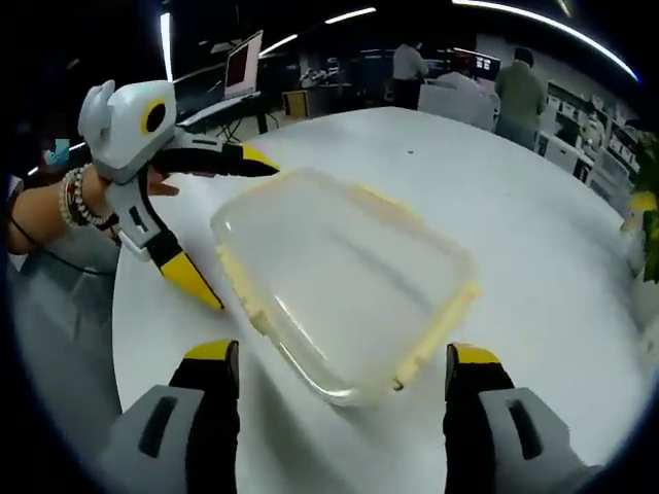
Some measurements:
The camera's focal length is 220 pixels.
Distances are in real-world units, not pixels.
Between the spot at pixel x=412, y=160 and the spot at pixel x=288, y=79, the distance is 585.1cm.
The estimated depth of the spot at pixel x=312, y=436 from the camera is 9.9cm.
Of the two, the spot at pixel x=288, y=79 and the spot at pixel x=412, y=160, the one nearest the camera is the spot at pixel x=412, y=160.
